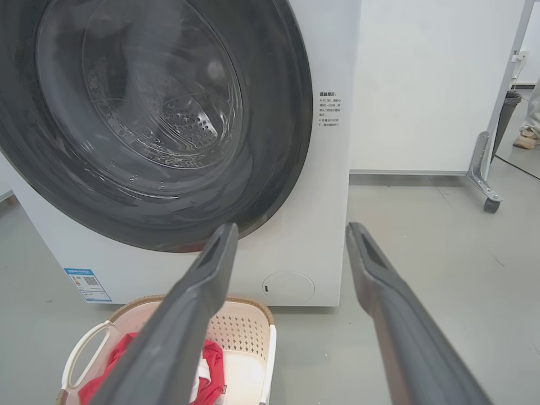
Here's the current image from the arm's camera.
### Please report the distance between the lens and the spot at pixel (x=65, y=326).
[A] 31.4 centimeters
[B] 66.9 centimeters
B

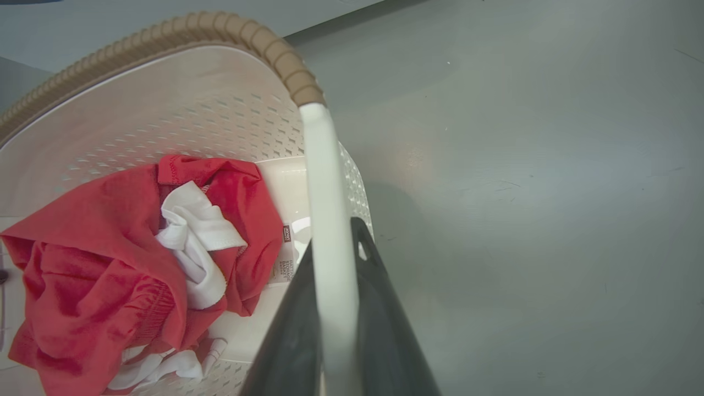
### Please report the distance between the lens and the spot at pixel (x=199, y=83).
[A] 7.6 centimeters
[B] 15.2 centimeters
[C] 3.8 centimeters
B

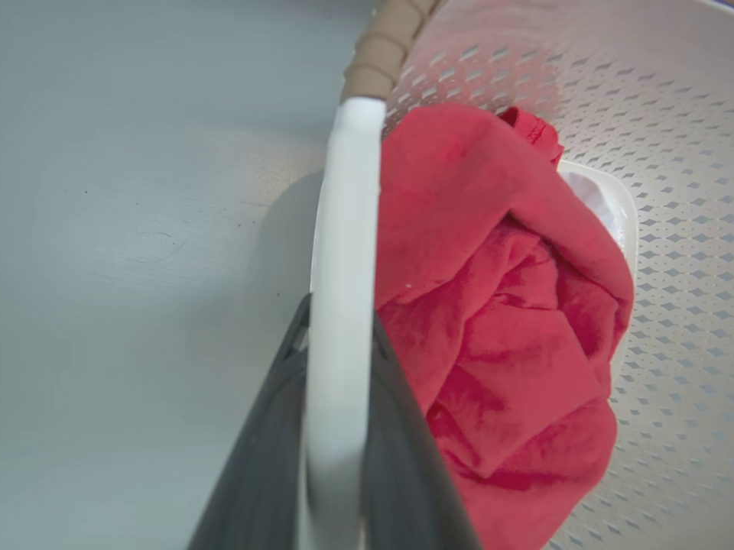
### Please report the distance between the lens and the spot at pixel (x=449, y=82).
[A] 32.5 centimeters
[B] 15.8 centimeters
B

